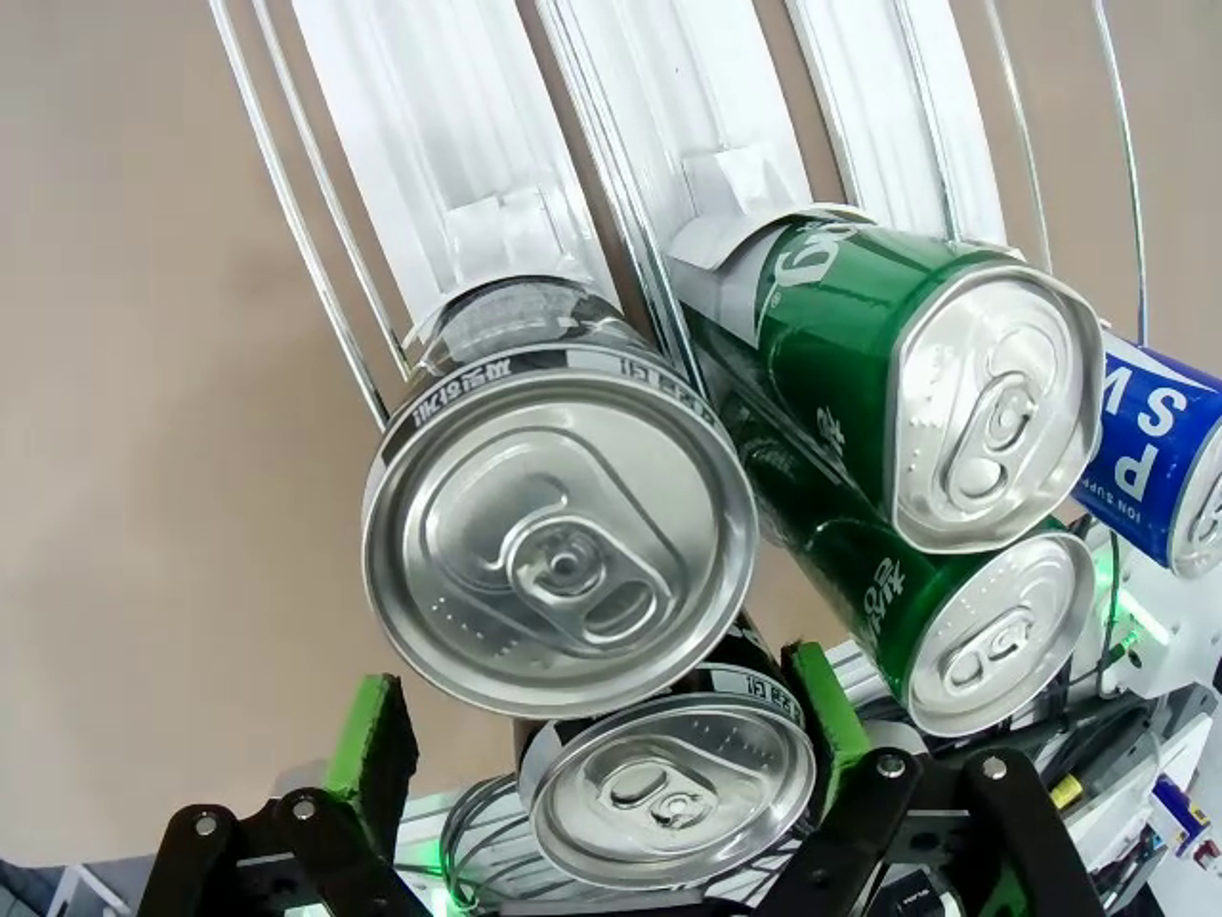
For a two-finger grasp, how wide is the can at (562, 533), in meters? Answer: approx. 0.054 m
